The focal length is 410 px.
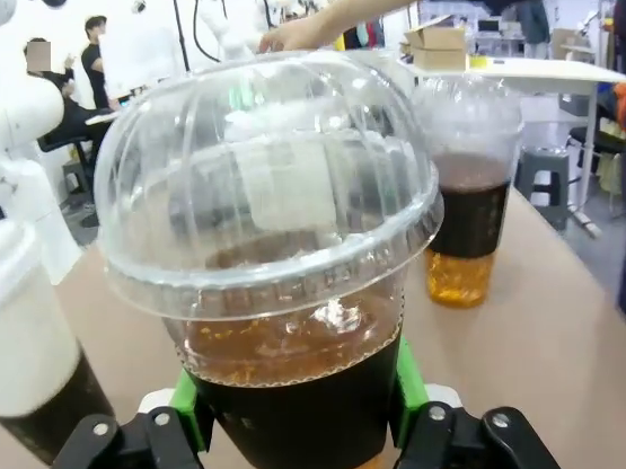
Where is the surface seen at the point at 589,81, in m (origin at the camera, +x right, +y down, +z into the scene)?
(1.349, -0.750, 1.574)

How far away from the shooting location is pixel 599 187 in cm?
238.0

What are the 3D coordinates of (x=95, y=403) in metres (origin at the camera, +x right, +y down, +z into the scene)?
(-0.125, 0.097, 0.198)

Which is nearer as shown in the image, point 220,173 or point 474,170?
point 220,173

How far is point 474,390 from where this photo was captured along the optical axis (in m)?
0.249

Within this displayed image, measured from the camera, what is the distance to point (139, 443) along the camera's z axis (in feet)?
0.288

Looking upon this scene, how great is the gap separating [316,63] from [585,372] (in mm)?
284

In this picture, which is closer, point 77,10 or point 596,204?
point 596,204

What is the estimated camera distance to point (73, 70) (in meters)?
2.930

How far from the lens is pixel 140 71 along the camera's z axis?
6.885 ft

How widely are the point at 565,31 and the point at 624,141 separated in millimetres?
3989

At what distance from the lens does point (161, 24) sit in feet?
7.278

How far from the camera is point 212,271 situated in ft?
0.253

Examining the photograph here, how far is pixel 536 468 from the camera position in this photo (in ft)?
0.237

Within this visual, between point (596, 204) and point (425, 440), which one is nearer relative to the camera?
point (425, 440)

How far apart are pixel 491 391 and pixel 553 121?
15.189 feet

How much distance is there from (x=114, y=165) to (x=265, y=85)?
1.48 inches

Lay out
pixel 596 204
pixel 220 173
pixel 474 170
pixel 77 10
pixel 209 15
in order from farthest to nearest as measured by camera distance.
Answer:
pixel 77 10
pixel 596 204
pixel 209 15
pixel 474 170
pixel 220 173

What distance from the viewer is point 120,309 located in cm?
38.2

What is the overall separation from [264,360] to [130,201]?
1.81 inches

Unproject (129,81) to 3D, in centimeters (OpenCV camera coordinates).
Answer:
(-103.3, -86.7, 203.8)

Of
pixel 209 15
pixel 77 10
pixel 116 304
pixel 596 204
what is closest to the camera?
pixel 116 304

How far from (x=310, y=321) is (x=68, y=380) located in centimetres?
16.6
